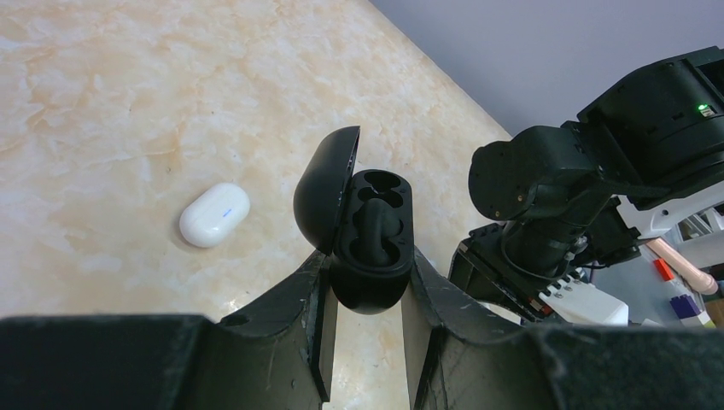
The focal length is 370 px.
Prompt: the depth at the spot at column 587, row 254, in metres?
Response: 0.54 metres

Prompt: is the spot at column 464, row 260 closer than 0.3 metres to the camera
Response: no

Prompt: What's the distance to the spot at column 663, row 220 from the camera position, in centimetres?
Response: 46 centimetres

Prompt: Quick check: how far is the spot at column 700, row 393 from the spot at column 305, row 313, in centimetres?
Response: 6 centimetres

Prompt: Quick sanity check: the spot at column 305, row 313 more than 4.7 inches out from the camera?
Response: no

